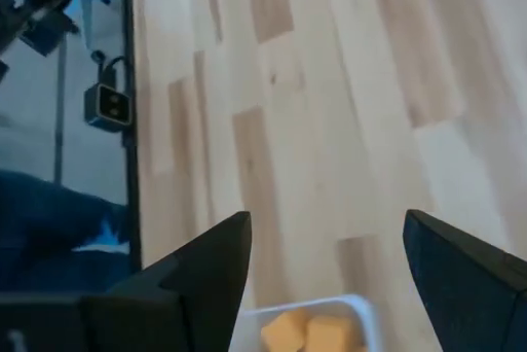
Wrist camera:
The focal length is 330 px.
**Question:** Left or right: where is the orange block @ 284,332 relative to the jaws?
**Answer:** left

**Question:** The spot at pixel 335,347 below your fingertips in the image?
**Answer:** yes

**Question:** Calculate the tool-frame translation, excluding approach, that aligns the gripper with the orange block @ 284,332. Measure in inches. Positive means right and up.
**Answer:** -0.8, -6.1

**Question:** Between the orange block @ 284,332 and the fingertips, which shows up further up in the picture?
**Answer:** the fingertips

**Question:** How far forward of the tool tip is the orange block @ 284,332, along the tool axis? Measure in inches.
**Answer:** 4.0

